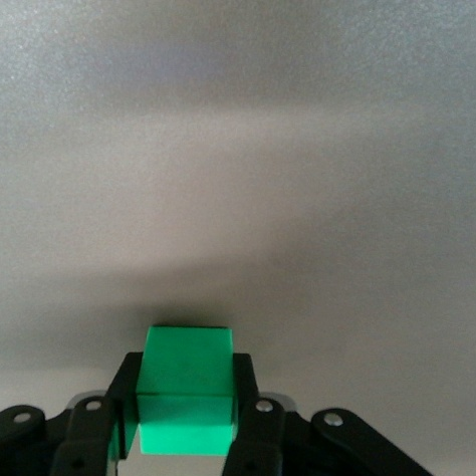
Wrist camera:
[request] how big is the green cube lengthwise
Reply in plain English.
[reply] Roughly 5 cm.
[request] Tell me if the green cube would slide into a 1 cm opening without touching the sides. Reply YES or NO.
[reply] NO
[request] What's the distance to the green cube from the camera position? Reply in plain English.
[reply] Estimated at 13 cm.
